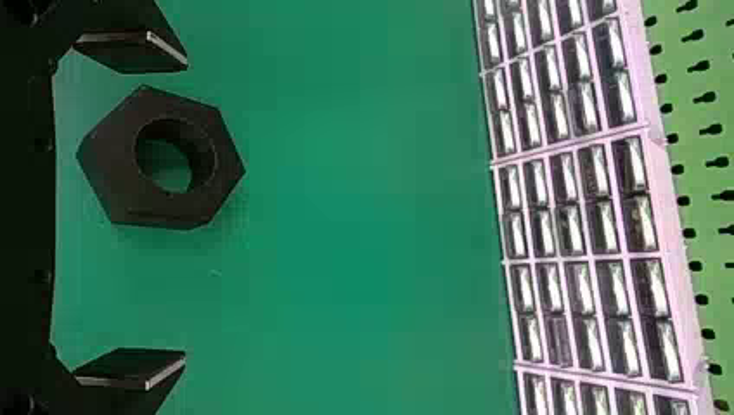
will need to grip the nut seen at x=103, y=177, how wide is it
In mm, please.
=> 88 mm
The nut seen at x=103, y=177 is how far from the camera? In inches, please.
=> 8.5 in
